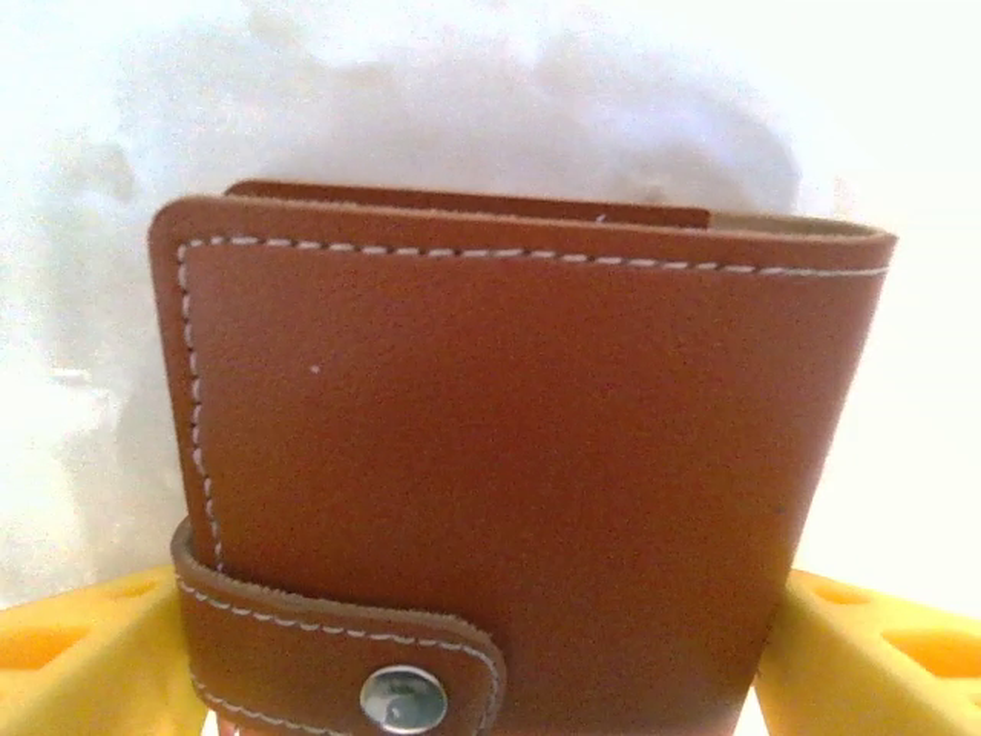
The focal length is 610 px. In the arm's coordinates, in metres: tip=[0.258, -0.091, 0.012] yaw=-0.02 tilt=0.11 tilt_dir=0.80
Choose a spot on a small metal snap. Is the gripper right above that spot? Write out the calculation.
Small metal snap: pixel (403, 698)
Spot straight below the gripper: (485, 593)
Offset right in the picture ≈ -0.011 m
Offset up in the picture ≈ 0.007 m, after correcting for the viewing angle (in raw pixels, the point is below the landing spot)
Picture right, in the arm's axes = (cos(yaw), sin(yaw)) = (cos(-0.02), sin(-0.02)) = (1.000, -0.020)
Picture up, in the arm's axes = (-sin(yaw), cos(yaw)) = (0.020, 1.000)
Move = offset right × picture right + offset up × picture up = -0.011 × (1.000, -0.020) + 0.007 × (0.020, 1.000) = (-0.011, 0.007) m
Goal = tip + move = (0.258, -0.091) + (-0.011, 0.007) = (0.247, -0.084) m
Length of the move = √((-0.011)² + 0.007²) = 0.013 m
Lined up (within 0.02 m)? 0.013 < 0.02, so yes
